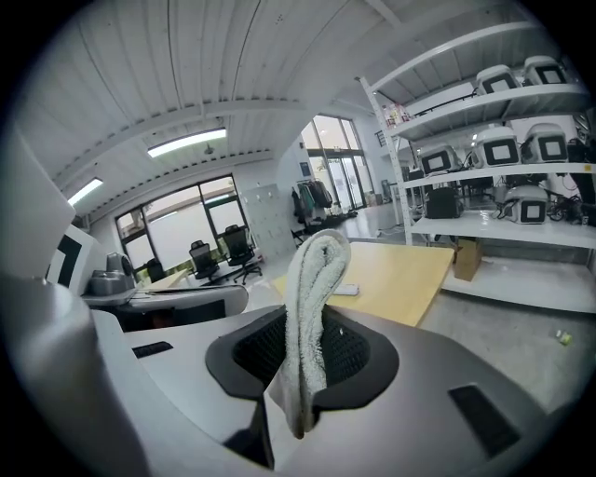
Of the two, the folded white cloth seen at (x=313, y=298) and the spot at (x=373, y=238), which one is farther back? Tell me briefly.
That would be the spot at (x=373, y=238).
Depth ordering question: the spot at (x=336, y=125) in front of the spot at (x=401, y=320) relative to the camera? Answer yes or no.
No
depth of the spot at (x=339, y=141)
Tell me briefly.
Somewhere near 16.5 ft.
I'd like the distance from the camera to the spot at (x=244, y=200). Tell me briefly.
The depth is 9.8 ft.
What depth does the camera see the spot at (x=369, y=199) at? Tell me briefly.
It's about 18.3 ft away.
